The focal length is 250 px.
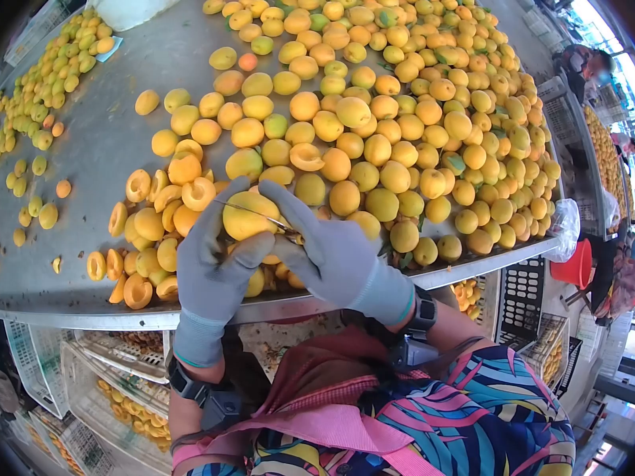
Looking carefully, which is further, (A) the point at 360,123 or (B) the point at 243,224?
(A) the point at 360,123

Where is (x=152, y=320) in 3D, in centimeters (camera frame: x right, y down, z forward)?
(-22.7, 11.1, 26.6)

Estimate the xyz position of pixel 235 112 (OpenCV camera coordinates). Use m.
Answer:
(-0.115, -0.178, 0.297)

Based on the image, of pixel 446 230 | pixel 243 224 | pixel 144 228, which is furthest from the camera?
pixel 446 230

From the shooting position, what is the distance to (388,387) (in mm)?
254

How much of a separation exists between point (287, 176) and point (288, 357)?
0.321 m

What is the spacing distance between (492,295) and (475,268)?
382mm

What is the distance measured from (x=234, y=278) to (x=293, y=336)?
1.985ft

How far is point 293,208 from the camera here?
0.204 m

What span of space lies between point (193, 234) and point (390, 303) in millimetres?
193

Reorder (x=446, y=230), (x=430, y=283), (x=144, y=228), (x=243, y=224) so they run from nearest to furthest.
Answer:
(x=243, y=224) < (x=144, y=228) < (x=430, y=283) < (x=446, y=230)

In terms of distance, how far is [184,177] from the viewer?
282 mm

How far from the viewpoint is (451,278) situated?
0.338m

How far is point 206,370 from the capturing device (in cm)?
20.4

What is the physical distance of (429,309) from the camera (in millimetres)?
239

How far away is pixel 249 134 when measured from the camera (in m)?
0.306

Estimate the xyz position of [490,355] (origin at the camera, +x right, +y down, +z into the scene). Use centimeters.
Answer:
(20.5, 13.7, 21.0)

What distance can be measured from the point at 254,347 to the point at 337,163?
63.7 centimetres

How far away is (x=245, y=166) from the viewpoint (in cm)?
30.5

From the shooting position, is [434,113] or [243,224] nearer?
[243,224]

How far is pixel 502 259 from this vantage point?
1.182ft

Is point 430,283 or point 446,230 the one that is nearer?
point 430,283

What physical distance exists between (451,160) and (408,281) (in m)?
0.254
